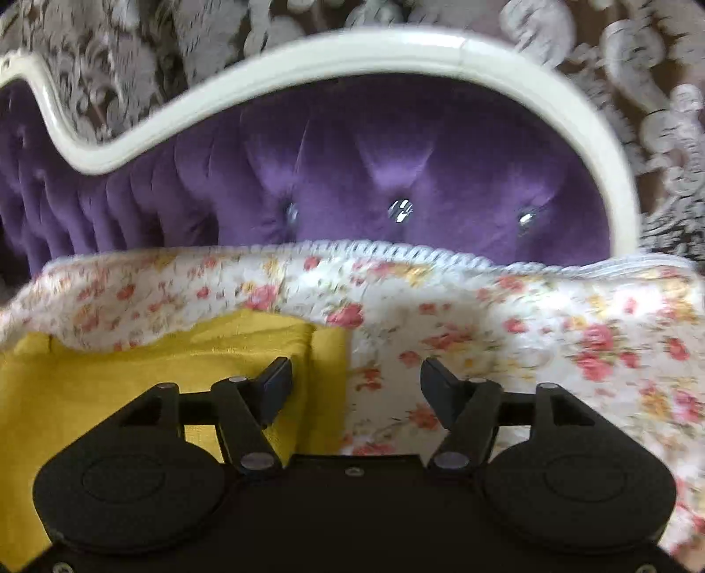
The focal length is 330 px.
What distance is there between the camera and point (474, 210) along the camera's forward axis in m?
0.231

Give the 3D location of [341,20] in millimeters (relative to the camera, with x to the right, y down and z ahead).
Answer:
(-13, -251, 231)

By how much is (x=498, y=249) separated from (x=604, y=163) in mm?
129

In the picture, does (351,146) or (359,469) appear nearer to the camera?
(359,469)

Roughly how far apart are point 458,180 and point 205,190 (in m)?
0.238

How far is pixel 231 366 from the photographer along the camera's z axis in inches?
6.28

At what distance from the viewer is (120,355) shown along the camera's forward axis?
20.2cm

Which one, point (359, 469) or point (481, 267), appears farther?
point (481, 267)

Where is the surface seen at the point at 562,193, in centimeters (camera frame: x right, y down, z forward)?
(16.1, -7.5, 21.1)

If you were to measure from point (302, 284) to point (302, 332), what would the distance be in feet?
0.193

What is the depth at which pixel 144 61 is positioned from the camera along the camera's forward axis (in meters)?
0.276

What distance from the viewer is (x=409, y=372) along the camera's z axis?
6.95 inches

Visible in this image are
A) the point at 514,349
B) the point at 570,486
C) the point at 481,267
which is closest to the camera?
the point at 570,486

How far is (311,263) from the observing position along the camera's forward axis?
247mm

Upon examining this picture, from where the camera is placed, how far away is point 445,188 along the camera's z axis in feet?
0.754

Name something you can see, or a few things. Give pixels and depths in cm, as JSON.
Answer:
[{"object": "yellow garment", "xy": [132, 366], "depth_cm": 18.8}, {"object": "bedspread", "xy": [529, 326], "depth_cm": 19.1}]

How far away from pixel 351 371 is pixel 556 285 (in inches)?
6.30

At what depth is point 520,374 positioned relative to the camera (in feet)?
0.541
